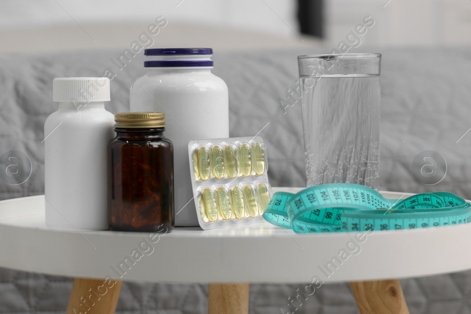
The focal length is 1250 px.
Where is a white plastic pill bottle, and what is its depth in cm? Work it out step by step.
Location: (183, 109)
Opposite edges: (178, 50), (191, 224)
Span in the image = √((191 - 178)² + (224 - 50)²) = 174 px
Actual span ≈ 14.8 cm
Distance from the camera = focal length × actual span / span in the image = 1250 × 14.8 / 174 = 106.3 cm
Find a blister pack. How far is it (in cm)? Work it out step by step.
Location: (230, 181)
Opposite edges: (227, 137), (232, 224)
Span in the image = √((232 - 227)² + (224 - 137)²) = 87 px
Actual span ≈ 7.4 cm
Distance from the camera = focal length × actual span / span in the image = 1250 × 7.4 / 87 = 106.3 cm
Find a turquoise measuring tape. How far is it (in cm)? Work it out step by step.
Location: (362, 210)
Opposite edges: (266, 210), (469, 210)
Span in the image = 469 - 266 = 203 px
Actual span ≈ 16.2 cm
Distance from the camera = focal length × actual span / span in the image = 1250 × 16.2 / 203 = 99.8 cm
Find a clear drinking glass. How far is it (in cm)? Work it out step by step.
Location: (342, 118)
Opposite edges: (338, 54), (343, 182)
Span in the image = √((343 - 338)² + (182 - 54)²) = 128 px
Actual span ≈ 11.4 cm
Distance from the camera = focal length × actual span / span in the image = 1250 × 11.4 / 128 = 111.3 cm
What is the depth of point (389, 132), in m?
1.479
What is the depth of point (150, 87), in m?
1.061
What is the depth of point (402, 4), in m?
3.083
